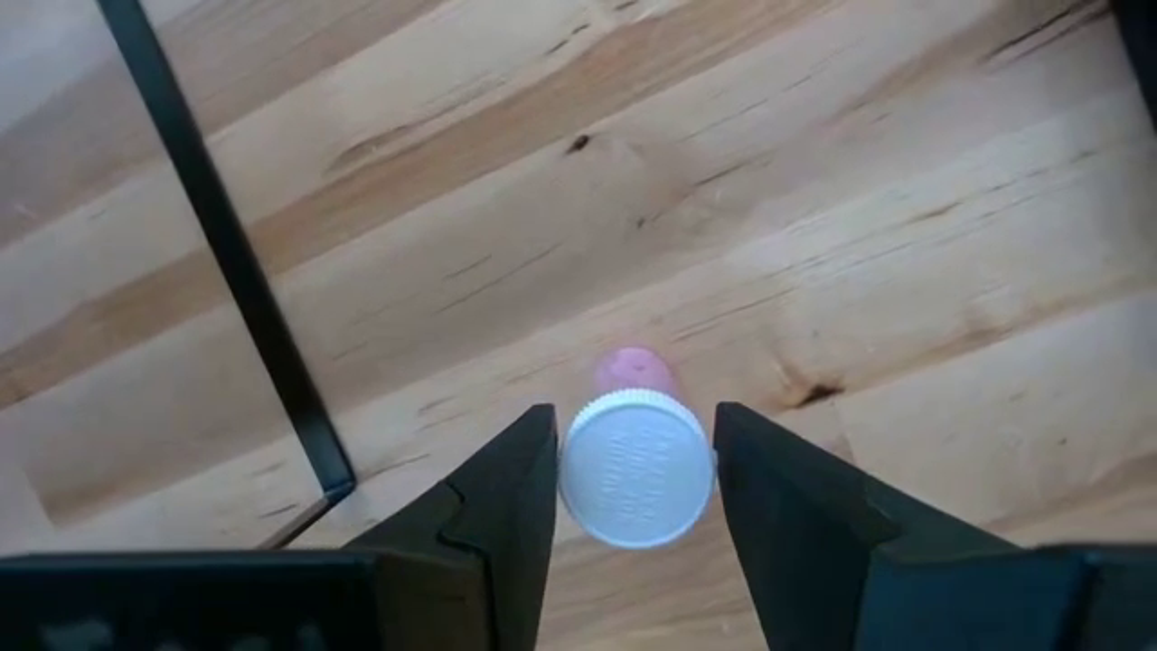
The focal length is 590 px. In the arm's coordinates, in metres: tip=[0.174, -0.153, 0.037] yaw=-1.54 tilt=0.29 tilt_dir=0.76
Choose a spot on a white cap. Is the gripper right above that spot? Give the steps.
White cap: pixel (633, 474)
Going straight down, the gripper lands at: (647, 426)
Offset right in the picture ≈ -0.001 m
Offset up in the picture ≈ -0.005 m
Picture right, in the arm's axes = (cos(yaw), sin(yaw)) = (cos(-1.54), sin(-1.54)) = (0.031, -1.000)
Picture up, in the arm's axes = (-sin(yaw), cos(yaw)) = (1.000, 0.031)
Move = offset right × picture right + offset up × picture up = -0.001 × (0.031, -1.000) + (-0.005) × (1.000, 0.031) = (-0.005, 0.001) m
Target = tip + move = (0.174, -0.153) + (-0.005, 0.001) = (0.169, -0.152) m
Length of the move = √((-0.005)² + 0.001²) = 0.005 m
Lined up (within 0.02 m)? 0.005 < 0.02, so yes
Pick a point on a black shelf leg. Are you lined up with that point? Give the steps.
Black shelf leg: pixel (235, 272)
Going straight down, the gripper lands at: (647, 426)
Offset right in the picture ≈ -0.128 m
Offset up in the picture ≈ 0.025 m
Picture right, in the arm's axes = (cos(yaw), sin(yaw)) = (cos(-1.54), sin(-1.54)) = (0.031, -1.000)
Picture up, in the arm's axes = (-sin(yaw), cos(yaw)) = (1.000, 0.031)
Move = offset right × picture right + offset up × picture up = -0.128 × (0.031, -1.000) + 0.025 × (1.000, 0.031) = (0.021, 0.129) m
Target = tip + move = (0.174, -0.153) + (0.021, 0.129) = (0.195, -0.024) m
Length of the move = √(0.021² + 0.129²) = 0.131 m
Lined up (within 0.02 m)? 0.131 ≥ 0.02, so no
